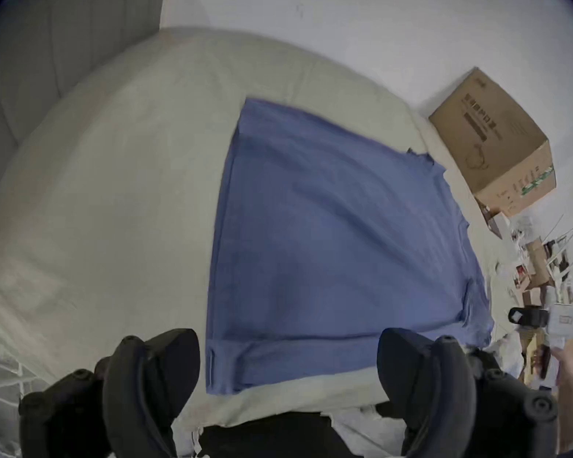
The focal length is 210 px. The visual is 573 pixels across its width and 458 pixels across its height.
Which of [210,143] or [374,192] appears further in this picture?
[374,192]

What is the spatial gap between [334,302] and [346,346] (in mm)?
58

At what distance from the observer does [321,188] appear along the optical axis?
31.8 centimetres

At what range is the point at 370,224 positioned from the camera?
0.322 metres

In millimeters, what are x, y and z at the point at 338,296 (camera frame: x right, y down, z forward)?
(66, 84, 247)

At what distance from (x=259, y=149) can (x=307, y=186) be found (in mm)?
96

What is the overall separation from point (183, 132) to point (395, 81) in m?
1.107

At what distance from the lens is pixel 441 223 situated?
1.391 ft

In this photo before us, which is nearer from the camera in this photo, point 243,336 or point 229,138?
point 243,336

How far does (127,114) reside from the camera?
0.260 metres

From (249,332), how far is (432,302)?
32.6 cm

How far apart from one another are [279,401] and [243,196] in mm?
248

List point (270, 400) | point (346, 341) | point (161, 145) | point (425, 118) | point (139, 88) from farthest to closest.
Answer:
1. point (425, 118)
2. point (139, 88)
3. point (161, 145)
4. point (346, 341)
5. point (270, 400)

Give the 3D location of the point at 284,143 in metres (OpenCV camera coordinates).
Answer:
(-0.003, -0.147, 0.337)

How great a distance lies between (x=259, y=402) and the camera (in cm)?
16.4

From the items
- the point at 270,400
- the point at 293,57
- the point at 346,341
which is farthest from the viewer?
the point at 293,57

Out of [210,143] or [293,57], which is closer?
[210,143]

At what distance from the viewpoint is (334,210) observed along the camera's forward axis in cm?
30.8

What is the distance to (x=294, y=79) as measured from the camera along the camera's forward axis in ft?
1.592

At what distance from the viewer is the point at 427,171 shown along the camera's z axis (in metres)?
0.523

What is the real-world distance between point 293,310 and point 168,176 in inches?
9.04

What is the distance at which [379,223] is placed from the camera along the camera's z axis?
33.2cm

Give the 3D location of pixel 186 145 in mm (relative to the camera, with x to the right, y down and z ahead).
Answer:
(-147, -125, 270)
